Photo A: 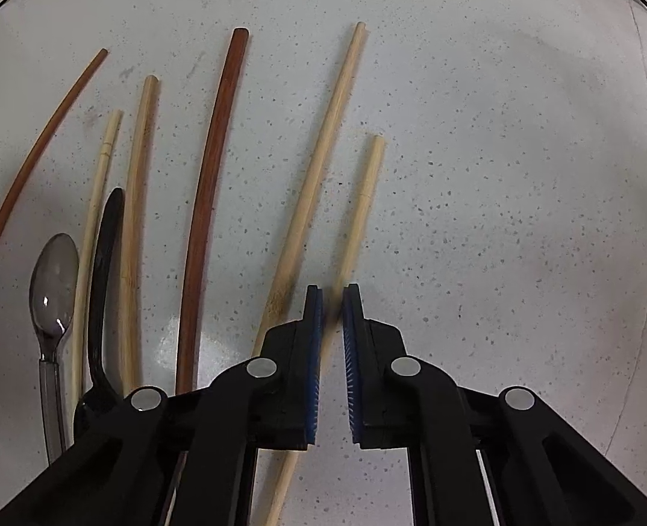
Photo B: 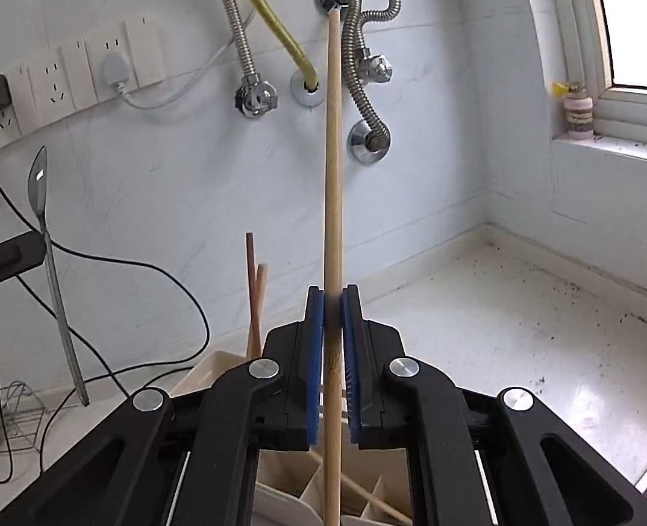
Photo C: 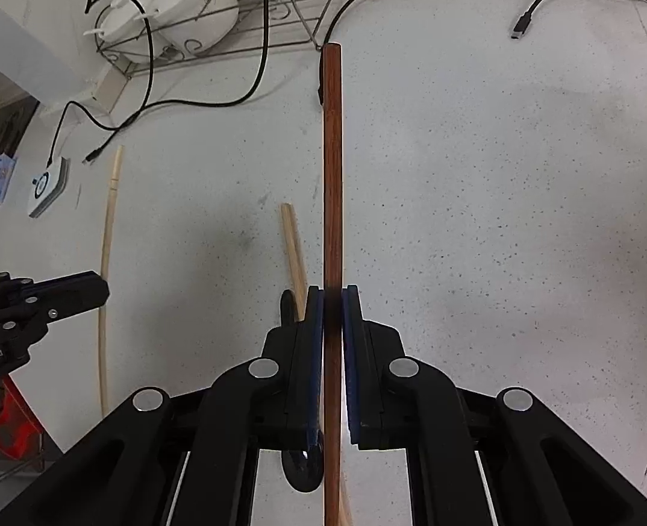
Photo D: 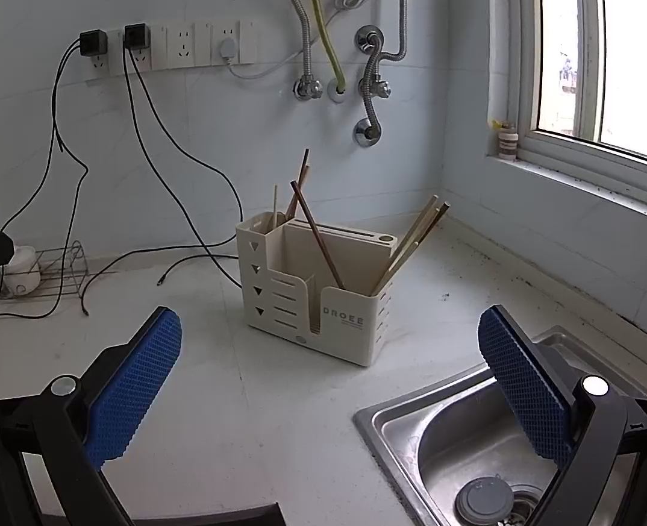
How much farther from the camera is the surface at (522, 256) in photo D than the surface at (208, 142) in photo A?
545 millimetres
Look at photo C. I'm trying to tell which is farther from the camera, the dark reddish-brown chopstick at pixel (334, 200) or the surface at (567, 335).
the surface at (567, 335)
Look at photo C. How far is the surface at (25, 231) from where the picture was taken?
427 millimetres
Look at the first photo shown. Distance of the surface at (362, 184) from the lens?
145 millimetres
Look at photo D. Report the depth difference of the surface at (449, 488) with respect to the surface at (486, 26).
-166 millimetres
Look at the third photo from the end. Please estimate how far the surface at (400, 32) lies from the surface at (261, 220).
338 millimetres
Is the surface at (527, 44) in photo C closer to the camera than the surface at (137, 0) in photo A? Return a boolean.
false
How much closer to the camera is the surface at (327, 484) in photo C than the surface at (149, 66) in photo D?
435 millimetres
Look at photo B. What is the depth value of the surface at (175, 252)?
470 millimetres
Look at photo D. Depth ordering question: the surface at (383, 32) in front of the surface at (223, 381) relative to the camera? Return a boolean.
false
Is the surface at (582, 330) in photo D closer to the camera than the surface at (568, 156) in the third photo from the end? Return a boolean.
false
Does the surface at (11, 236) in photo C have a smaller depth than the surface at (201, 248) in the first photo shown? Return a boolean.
false
